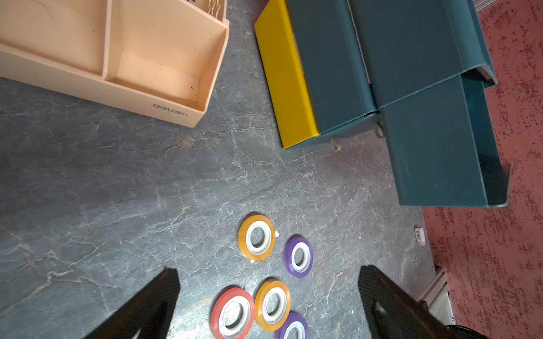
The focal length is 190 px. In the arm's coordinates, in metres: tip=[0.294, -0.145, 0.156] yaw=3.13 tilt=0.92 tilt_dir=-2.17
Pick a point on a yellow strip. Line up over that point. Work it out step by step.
Yellow strip: at (297, 121)
Spot straight below the gripper: (192, 246)
Error right in the image ≈ 0.116 m
Error up in the image ≈ 0.152 m
Image right, in the arm's axes = (cos(yaw), sin(yaw)) = (cos(3.13), sin(3.13)) = (-1.000, 0.012)
Image up, in the arm's axes = (-sin(yaw), cos(yaw)) = (-0.012, -1.000)
Move = error right × image right + error up × image up = 0.116 × (-1.000, 0.012) + 0.152 × (-0.012, -1.000) = (-0.118, -0.151) m
New position = tip + move = (0.294, -0.145) + (-0.118, -0.151) = (0.176, -0.296) m
Distance to move = √((-0.118)² + (-0.151)²) = 0.192 m
Lined up before moving (within 0.02 m)? 0.192 ≥ 0.02, so no
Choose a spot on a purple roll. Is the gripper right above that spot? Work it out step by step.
Purple roll: at (300, 270)
Spot straight below the gripper: (192, 246)
Error right in the image ≈ 0.161 m
Error up in the image ≈ -0.043 m
Image right, in the arm's axes = (cos(yaw), sin(yaw)) = (cos(3.13), sin(3.13)) = (-1.000, 0.012)
Image up, in the arm's axes = (-sin(yaw), cos(yaw)) = (-0.012, -1.000)
Move = error right × image right + error up × image up = 0.161 × (-1.000, 0.012) + (-0.043) × (-0.012, -1.000) = (-0.160, 0.045) m
New position = tip + move = (0.294, -0.145) + (-0.160, 0.045) = (0.134, -0.100) m
Distance to move = √((-0.160)² + 0.045²) = 0.166 m
Lined up (within 0.02 m)? 0.166 ≥ 0.02, so no
